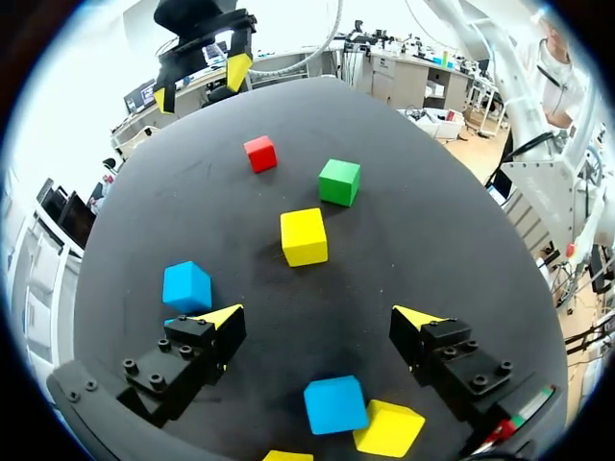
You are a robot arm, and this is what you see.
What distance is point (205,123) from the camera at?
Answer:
About 36.5 cm.
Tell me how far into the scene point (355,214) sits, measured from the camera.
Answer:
About 18.3 cm.
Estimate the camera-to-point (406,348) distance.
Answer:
About 7.9 cm.
